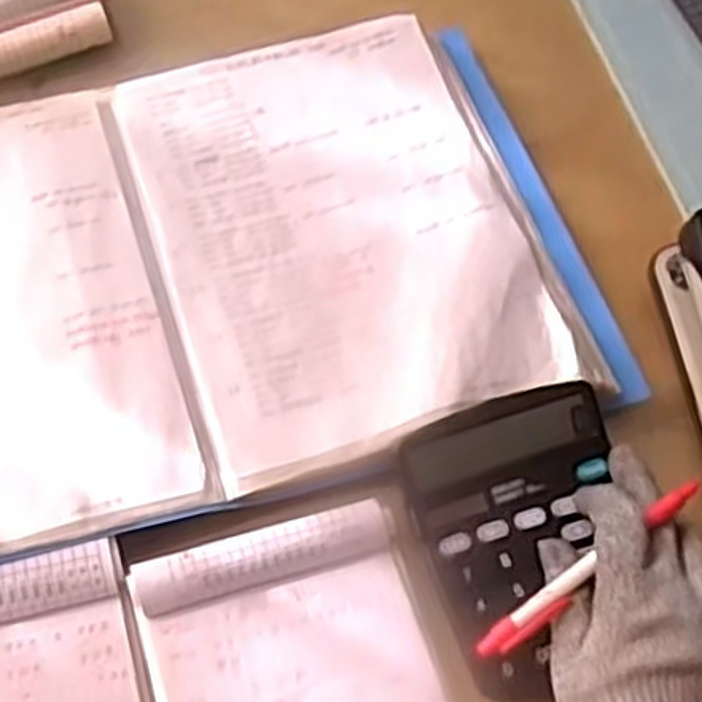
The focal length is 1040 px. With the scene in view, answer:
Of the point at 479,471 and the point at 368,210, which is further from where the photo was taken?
the point at 368,210

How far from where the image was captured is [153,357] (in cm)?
59.0

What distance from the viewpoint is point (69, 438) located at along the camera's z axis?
22.02 inches

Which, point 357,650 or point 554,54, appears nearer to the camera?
point 357,650

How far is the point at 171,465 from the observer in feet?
1.823

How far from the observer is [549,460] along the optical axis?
1.835 feet

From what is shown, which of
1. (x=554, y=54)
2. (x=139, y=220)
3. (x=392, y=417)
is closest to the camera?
(x=392, y=417)

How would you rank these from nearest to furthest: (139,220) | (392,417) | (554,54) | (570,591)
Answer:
(570,591), (392,417), (139,220), (554,54)

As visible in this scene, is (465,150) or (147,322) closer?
(147,322)

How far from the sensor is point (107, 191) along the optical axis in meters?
0.652

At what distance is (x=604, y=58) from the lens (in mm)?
764

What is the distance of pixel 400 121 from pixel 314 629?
332 millimetres

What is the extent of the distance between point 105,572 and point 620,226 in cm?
38.2

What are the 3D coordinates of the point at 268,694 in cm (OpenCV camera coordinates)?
(-4.1, 17.1, 50.5)

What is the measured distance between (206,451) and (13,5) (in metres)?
0.362

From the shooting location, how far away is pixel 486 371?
22.96 inches

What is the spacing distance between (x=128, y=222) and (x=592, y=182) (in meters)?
0.300

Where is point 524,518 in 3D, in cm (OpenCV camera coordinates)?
(8.9, 8.8, 54.7)

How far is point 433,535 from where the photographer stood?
1.770 feet

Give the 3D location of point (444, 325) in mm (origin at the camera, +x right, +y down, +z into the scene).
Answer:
(52, -14, 602)

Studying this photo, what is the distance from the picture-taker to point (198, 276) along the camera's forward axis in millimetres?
622

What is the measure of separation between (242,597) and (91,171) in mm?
295

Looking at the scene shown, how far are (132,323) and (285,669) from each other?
0.714ft
